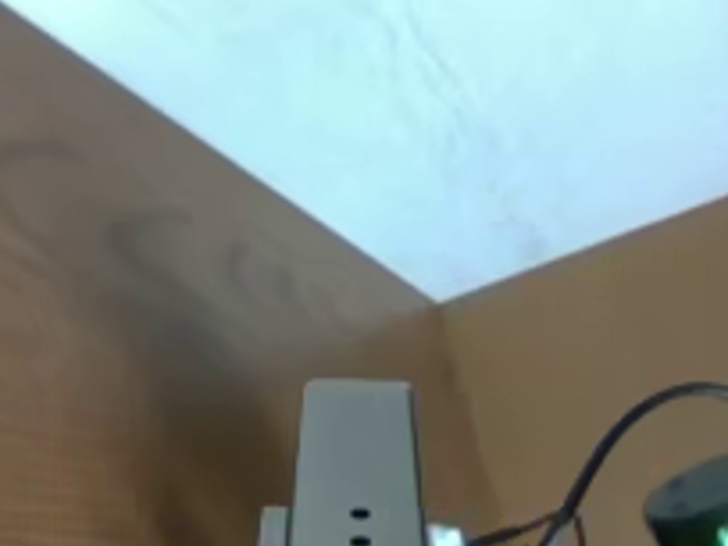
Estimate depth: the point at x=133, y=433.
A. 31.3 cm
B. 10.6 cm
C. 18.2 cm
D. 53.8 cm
D
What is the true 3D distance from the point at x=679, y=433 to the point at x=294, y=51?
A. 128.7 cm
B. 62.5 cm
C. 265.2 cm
B
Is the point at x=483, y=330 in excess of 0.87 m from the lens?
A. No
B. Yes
B
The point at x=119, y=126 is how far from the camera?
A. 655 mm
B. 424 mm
A
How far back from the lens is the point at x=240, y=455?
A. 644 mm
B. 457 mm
A
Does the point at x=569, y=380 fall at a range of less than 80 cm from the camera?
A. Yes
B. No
B
